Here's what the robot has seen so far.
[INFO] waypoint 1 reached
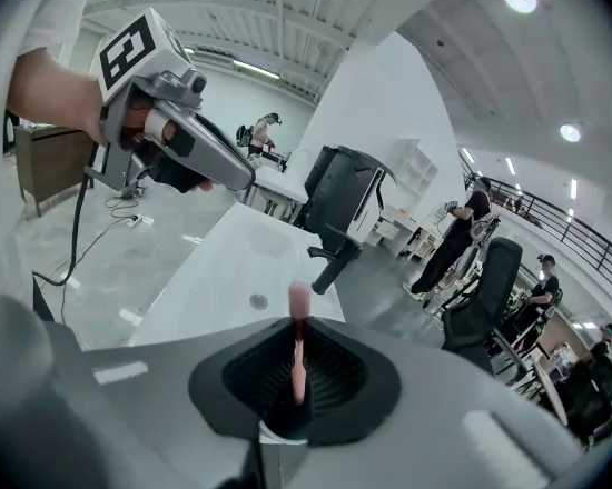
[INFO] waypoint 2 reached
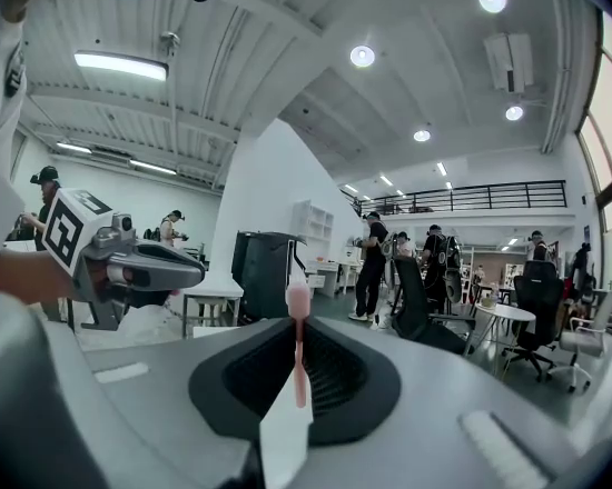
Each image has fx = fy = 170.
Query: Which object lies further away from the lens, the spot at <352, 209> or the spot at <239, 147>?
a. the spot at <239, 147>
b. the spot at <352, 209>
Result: b.
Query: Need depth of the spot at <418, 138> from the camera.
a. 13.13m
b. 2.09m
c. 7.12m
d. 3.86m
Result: d.
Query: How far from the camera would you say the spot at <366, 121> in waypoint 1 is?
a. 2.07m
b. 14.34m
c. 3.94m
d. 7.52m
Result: a.
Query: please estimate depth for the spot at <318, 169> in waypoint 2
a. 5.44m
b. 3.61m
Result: b.
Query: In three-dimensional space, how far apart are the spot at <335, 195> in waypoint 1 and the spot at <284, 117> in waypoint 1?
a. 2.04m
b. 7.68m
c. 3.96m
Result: c.
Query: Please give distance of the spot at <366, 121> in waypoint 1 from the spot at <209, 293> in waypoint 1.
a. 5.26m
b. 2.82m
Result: b.
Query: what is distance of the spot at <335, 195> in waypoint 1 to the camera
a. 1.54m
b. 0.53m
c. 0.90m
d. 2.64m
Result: a.
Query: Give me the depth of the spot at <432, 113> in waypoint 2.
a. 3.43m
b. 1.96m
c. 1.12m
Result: a.
